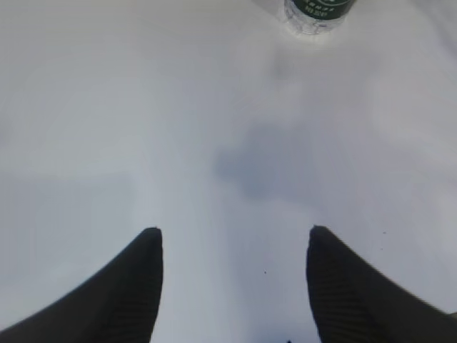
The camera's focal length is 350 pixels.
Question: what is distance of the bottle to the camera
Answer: ~30.3 cm

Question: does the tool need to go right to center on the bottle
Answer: Yep

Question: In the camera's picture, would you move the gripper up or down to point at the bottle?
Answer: Up

